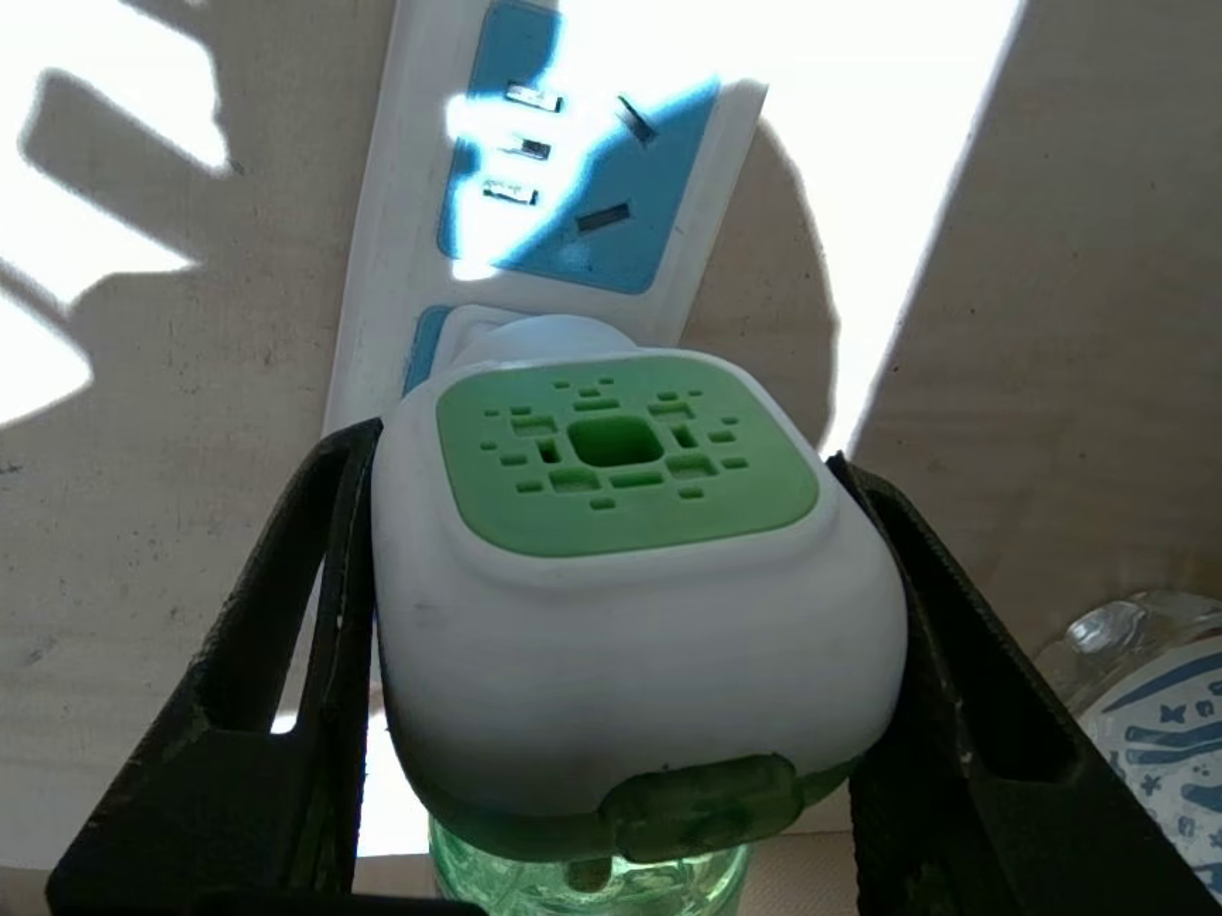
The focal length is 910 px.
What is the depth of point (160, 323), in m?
0.162
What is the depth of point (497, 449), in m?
0.093
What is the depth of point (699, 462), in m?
0.092
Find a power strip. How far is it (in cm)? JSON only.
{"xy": [563, 129], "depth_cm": 15.4}
